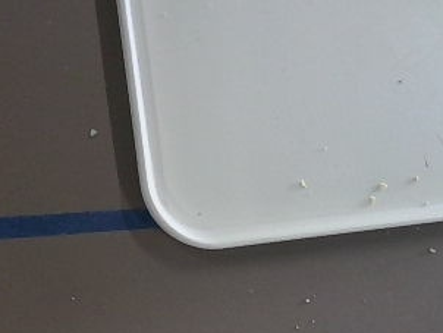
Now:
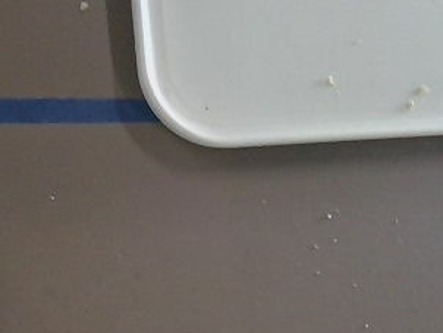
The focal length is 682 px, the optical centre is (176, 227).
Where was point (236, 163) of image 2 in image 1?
[227, 259]
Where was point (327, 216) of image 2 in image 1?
[306, 300]
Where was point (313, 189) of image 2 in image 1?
[293, 278]
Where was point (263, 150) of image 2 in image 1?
[249, 246]
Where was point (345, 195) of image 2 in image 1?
[320, 281]
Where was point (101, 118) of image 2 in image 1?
[112, 227]
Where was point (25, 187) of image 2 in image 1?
[49, 290]
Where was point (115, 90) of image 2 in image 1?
[121, 202]
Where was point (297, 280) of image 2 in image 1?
out of view
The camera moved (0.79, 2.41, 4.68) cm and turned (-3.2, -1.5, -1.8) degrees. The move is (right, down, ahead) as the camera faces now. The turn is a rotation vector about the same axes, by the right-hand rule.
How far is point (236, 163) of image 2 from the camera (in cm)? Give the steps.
In image 1: (227, 259)
Lens distortion: small
Without the rotation = (227, 259) rotated by (3.2, 1.5, 1.8) degrees = (244, 223)
Disparity in y = 223 - 163 = 60 px
Pixels from centre = 223 - 227 = -4 px
Depth = (focal length * move down - pixels from centre * move ahead) / disparity = (682 * 2.41 - (-4) * 4.68) / 60 = (1643.62 - (-18.72)) / 60 = 1662.34 / 60 = 27.7 cm
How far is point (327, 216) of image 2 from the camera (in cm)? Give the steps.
In image 1: (306, 300)
Lens distortion: small
Without the rotation = (306, 300) rotated by (3.2, 1.5, 1.8) degrees = (322, 266)
Disparity in y = 266 - 216 = 50 px
Pixels from centre = 266 - 227 = 39 px
Depth = (focal length * move down - pixels from centre * move ahead) / disparity = (682 * 2.41 - 39 * 4.68) / 50 = (1643.62 - 182.52) / 50 = 1461.1 / 50 = 29.2 cm
